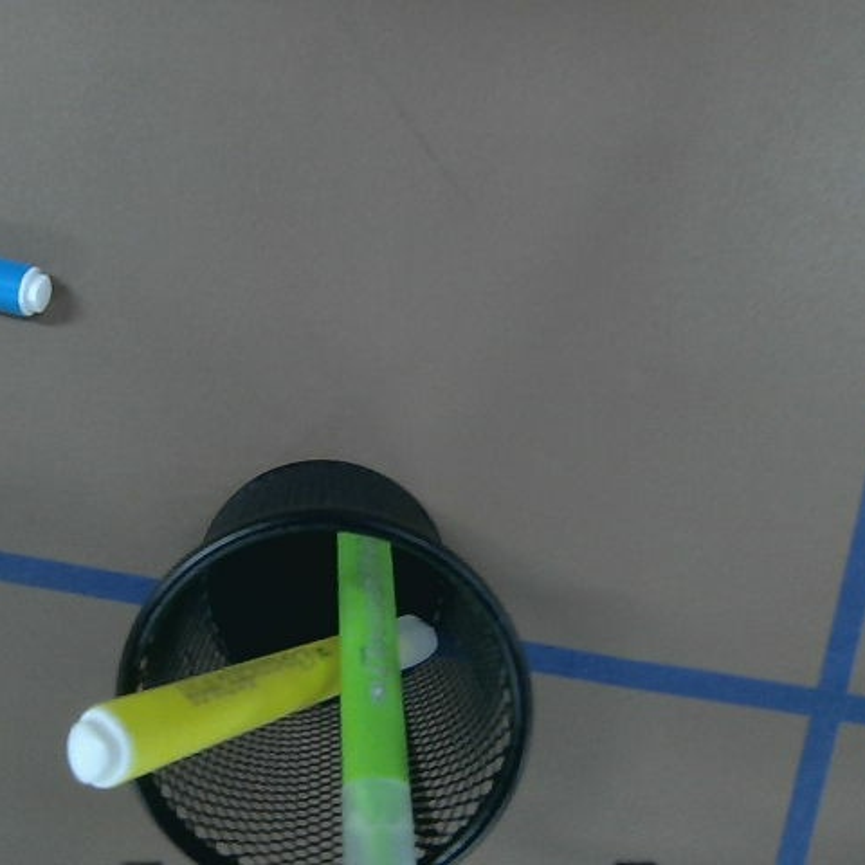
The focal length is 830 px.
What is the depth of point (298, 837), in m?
0.20
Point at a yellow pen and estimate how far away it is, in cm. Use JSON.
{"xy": [136, 734], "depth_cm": 16.1}
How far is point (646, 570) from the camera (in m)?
0.27
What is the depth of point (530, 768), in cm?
27.9
